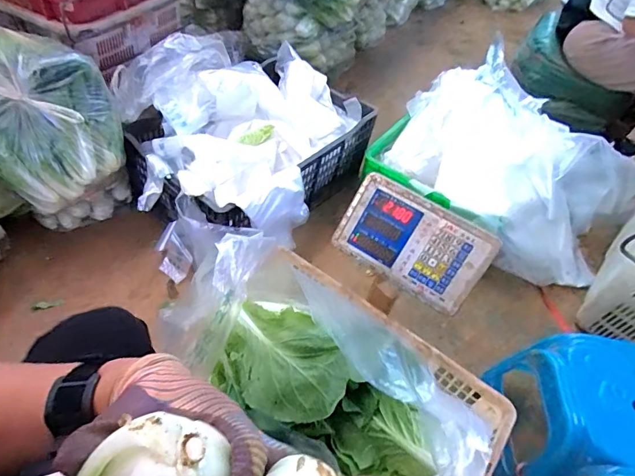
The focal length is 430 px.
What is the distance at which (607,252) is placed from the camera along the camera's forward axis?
1.300 m

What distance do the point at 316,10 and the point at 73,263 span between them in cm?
119.7

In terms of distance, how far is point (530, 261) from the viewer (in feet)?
3.763

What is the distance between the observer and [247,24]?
1607 millimetres

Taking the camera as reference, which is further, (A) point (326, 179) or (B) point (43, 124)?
(A) point (326, 179)

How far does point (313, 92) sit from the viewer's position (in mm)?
1287

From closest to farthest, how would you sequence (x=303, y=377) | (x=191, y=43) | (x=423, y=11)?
(x=303, y=377) → (x=191, y=43) → (x=423, y=11)

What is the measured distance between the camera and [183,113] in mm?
1021

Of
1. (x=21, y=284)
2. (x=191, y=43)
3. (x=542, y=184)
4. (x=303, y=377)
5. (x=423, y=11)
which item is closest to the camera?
(x=303, y=377)

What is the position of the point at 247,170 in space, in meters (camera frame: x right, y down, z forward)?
(-0.176, -0.168, 1.058)

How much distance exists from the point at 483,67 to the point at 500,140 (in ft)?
0.846

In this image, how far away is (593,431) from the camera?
70.5 centimetres

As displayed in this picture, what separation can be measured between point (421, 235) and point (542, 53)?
1.189 meters

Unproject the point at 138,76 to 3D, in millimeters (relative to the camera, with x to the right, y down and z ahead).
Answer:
(-436, -392, 1006)

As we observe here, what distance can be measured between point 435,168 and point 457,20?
156.2cm

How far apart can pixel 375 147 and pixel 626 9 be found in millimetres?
795

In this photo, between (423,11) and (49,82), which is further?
(423,11)

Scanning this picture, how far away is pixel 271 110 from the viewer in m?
1.232

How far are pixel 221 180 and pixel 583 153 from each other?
3.038 ft

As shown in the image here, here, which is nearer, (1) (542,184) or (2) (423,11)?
(1) (542,184)

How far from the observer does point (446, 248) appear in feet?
2.396

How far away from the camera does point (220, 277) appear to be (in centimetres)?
46.8

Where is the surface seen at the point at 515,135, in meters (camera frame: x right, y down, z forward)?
(0.525, -0.277, 1.231)
